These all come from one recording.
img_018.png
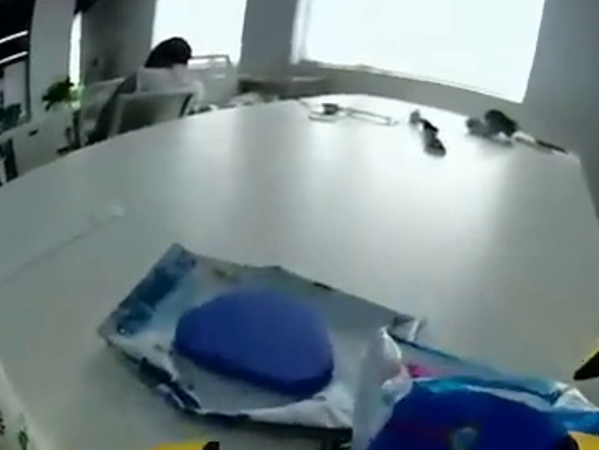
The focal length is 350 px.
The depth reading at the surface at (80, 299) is 28 cm.
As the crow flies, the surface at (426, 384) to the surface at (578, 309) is 26 cm.
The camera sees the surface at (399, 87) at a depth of 216 cm.
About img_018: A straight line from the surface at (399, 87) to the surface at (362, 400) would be 234 cm long.
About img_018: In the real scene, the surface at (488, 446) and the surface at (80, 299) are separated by 33 cm, point to point.
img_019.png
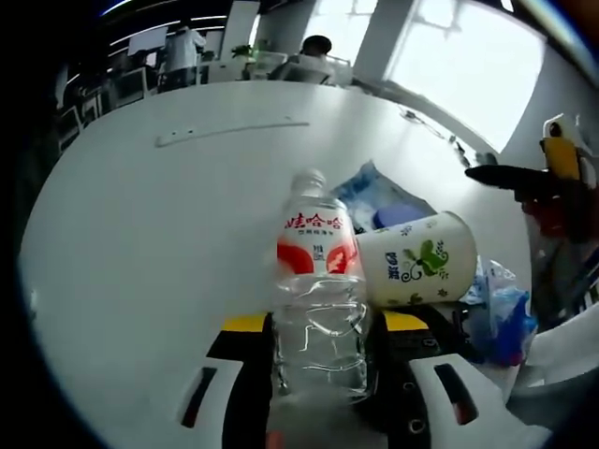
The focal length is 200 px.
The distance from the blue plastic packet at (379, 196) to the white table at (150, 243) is 25 cm.
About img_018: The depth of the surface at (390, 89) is 220 cm.
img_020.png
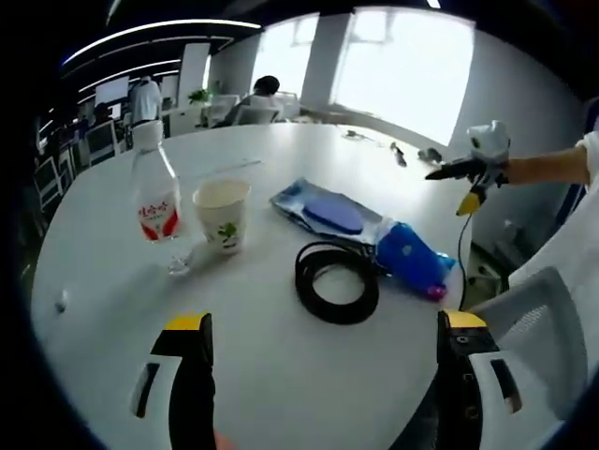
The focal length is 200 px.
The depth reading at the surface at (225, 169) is 46 cm.
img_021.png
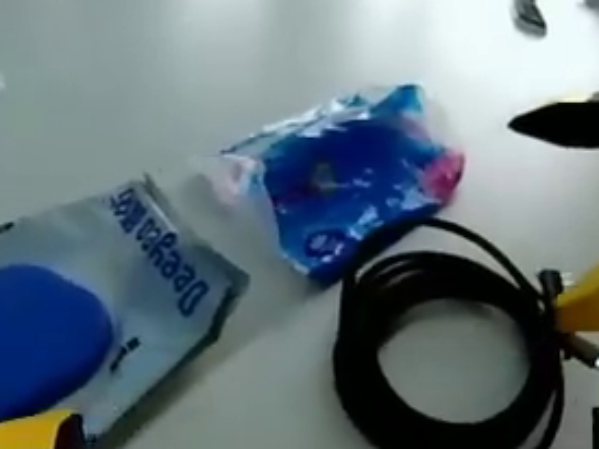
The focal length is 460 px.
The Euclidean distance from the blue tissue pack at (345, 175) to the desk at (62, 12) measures 44 cm.
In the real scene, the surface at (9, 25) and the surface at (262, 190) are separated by 46 cm, point to point.
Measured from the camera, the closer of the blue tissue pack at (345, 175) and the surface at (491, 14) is the blue tissue pack at (345, 175).
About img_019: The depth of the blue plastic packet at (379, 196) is 23 cm.
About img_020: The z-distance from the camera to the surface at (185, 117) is 207 cm.
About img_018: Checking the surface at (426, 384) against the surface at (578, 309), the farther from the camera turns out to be the surface at (578, 309).
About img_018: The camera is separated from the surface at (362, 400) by 13 cm.
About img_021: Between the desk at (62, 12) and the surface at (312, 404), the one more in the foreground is the surface at (312, 404).
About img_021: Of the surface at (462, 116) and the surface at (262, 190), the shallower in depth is the surface at (262, 190).
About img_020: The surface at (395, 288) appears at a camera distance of 25 cm.
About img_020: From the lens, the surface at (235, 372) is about 14 cm away.
